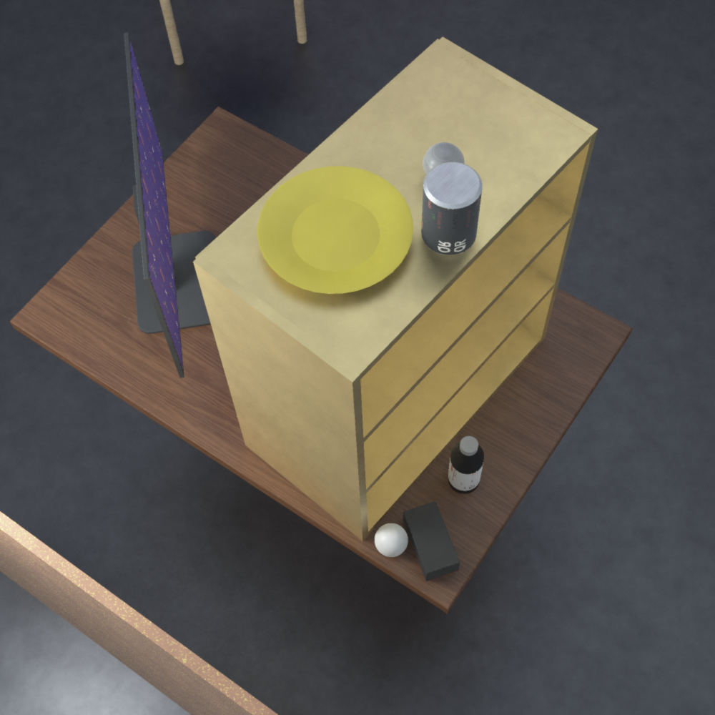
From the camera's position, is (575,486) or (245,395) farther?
(575,486)

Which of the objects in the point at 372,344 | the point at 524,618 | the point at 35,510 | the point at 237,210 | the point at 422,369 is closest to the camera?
the point at 372,344

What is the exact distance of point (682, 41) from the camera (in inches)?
127.53

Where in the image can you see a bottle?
(465, 465)

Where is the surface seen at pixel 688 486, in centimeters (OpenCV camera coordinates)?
(78.5, 30.6, 255.0)

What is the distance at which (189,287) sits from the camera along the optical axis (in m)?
2.107

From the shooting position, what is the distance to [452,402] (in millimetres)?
1964

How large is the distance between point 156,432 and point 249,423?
89.4 cm

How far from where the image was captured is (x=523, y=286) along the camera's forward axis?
6.084 ft

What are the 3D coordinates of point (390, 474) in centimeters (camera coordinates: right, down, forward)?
(5.9, 20.7, 189.9)

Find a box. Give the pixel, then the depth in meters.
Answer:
(430, 540), 1.808 meters

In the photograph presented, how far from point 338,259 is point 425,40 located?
204.1 cm

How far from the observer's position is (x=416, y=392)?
5.777 ft

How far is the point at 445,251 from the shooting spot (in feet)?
4.637

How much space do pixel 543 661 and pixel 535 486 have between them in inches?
16.25

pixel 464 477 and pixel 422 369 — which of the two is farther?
pixel 464 477

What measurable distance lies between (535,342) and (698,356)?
875 millimetres

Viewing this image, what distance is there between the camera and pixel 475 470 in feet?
5.944

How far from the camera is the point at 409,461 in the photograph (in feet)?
6.268
